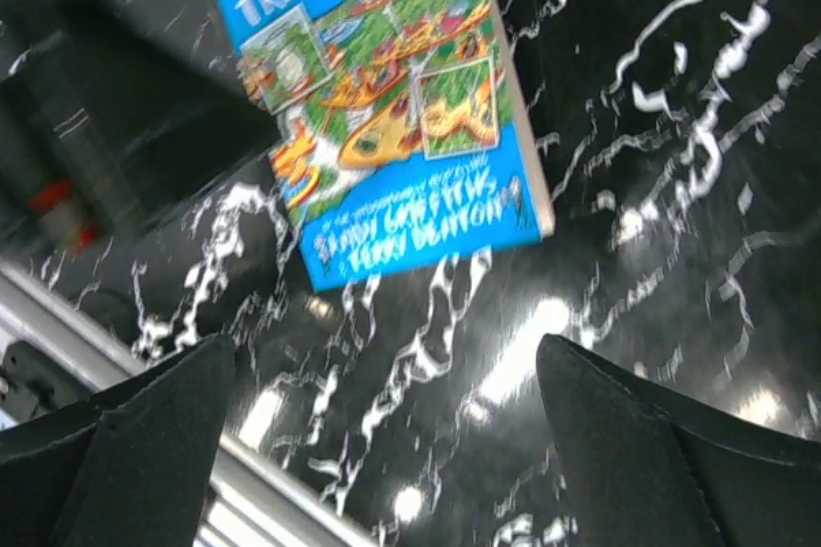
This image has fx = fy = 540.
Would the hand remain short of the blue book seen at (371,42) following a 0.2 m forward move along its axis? No.
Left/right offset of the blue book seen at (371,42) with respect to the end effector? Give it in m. Left 0.006 m.
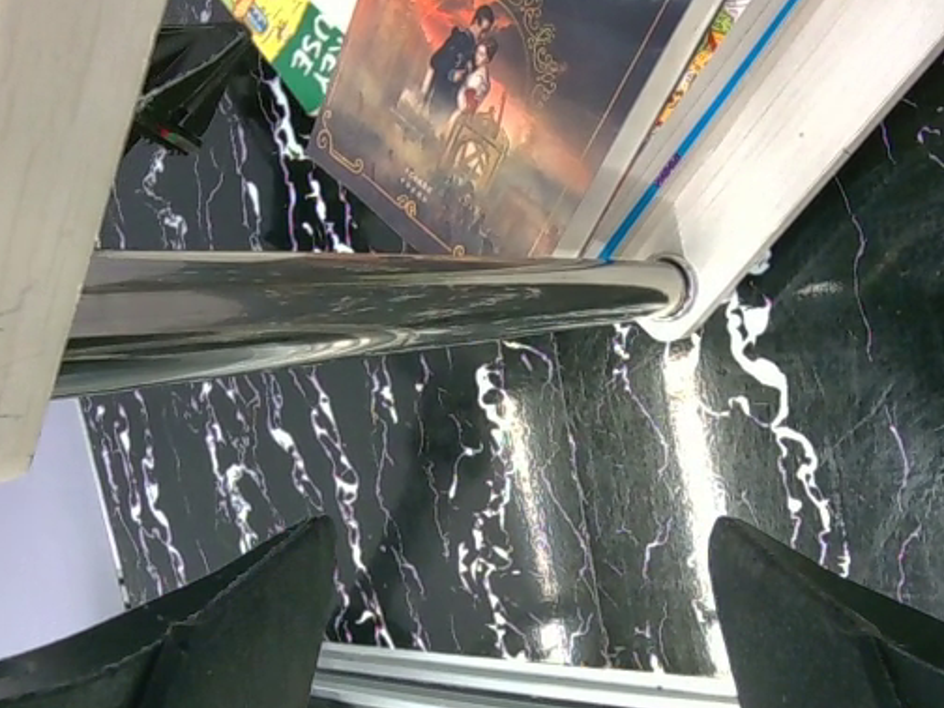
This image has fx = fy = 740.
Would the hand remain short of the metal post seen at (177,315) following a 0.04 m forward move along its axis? No.
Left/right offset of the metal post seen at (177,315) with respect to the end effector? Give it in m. Left 0.063 m.
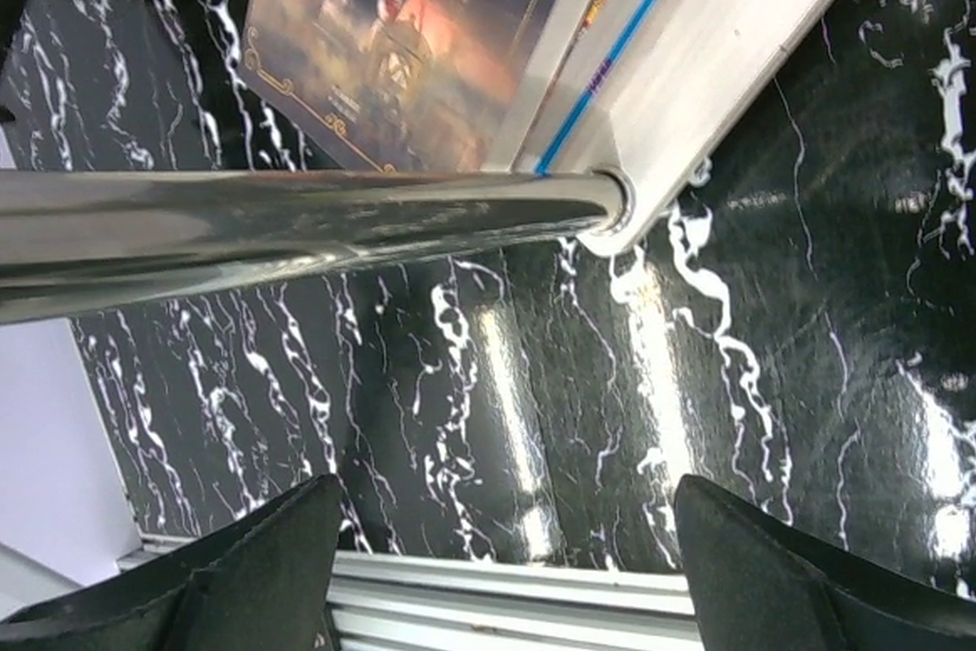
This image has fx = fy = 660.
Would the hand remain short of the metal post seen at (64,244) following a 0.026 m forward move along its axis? No.
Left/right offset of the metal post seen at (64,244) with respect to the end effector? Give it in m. Left 0.075 m.
